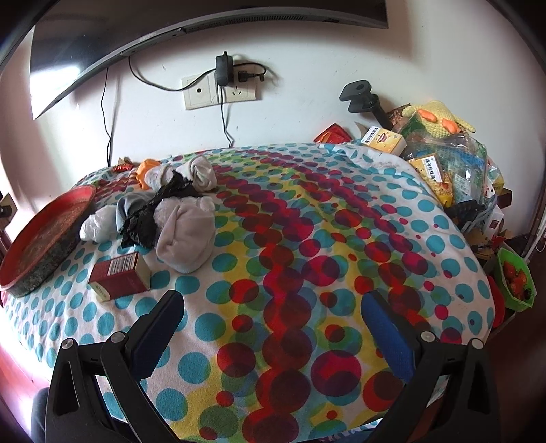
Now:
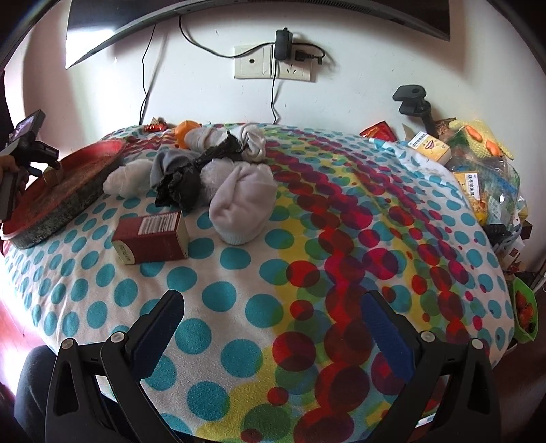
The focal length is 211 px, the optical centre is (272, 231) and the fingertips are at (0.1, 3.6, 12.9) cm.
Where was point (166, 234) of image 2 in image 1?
[127, 272]
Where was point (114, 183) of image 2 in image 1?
[88, 230]
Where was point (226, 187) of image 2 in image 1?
[168, 226]
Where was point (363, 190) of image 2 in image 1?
[308, 200]
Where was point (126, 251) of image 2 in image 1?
[101, 290]
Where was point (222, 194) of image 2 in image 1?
[165, 232]
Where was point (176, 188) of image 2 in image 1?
[134, 231]
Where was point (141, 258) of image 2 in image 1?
[114, 294]
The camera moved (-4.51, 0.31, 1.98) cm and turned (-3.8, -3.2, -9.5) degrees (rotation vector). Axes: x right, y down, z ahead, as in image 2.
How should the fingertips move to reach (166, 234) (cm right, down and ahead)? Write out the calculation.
Match in image 1: (127, 272)
Lens distortion: too large to triangulate
Estimated depth ≈ 14.3 cm
Right of the camera ≈ -7.9 cm
Down from the camera ≈ 0.2 cm
From the fingertips = (right, down, depth) - fingertips = (-7.9, 0.2, 14.3) - (0.1, 3.6, 12.9) = (-8.0, -3.4, 1.4) cm
Is that point where the fingertips would close? no
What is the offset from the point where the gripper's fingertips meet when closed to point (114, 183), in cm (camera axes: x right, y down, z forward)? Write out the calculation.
Match in image 1: (88, 230)
Lens distortion: too large to triangulate
Estimated depth ≈ 19.8 cm
Right of the camera ≈ -19.1 cm
Down from the camera ≈ -5.8 cm
From the fingertips = (right, down, depth) - fingertips = (-19.1, -5.8, 19.8) - (0.1, 3.6, 12.9) = (-19.2, -9.4, 6.9) cm
Is that point where the fingertips would close? no
